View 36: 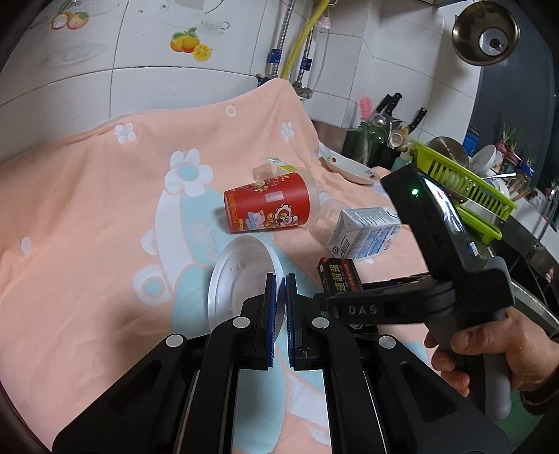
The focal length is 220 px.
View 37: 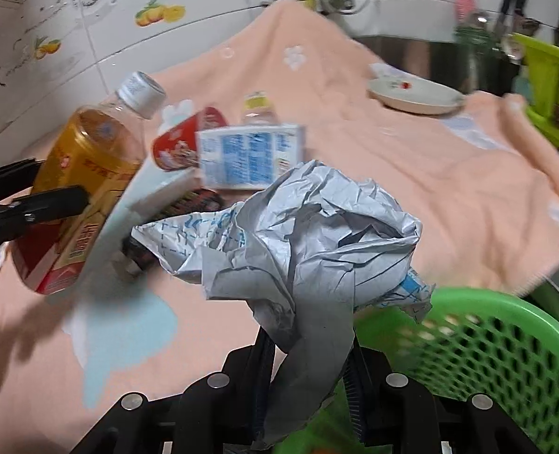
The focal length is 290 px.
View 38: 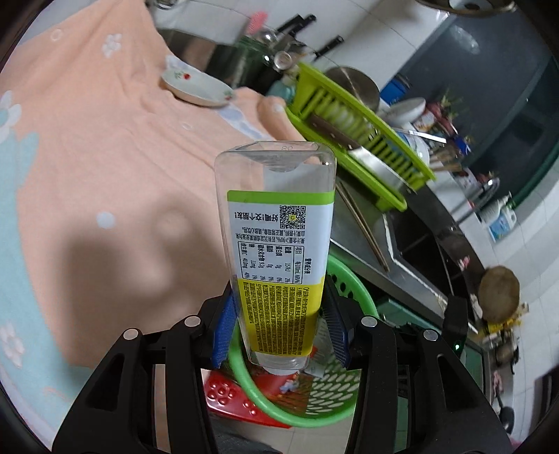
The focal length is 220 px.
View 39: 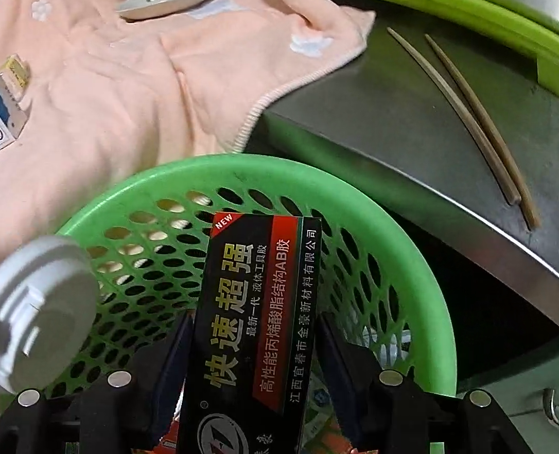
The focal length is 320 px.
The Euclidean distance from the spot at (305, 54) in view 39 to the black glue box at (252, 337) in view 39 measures 21.2 cm.
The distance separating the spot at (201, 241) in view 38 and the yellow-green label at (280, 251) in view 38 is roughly 14.8 cm.
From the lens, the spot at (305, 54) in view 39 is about 22.1 cm away.
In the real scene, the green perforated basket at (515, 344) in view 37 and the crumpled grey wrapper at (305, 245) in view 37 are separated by 24.5 cm, point to point.
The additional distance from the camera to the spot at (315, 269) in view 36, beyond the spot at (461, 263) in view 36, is 17.4 cm.
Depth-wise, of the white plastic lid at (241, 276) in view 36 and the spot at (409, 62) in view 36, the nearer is the white plastic lid at (241, 276) in view 36.
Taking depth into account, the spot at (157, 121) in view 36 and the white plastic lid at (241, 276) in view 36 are 28.1 cm apart.
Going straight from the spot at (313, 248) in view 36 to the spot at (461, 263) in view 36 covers 21.4 cm.
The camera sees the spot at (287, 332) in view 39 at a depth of 10.1 cm.
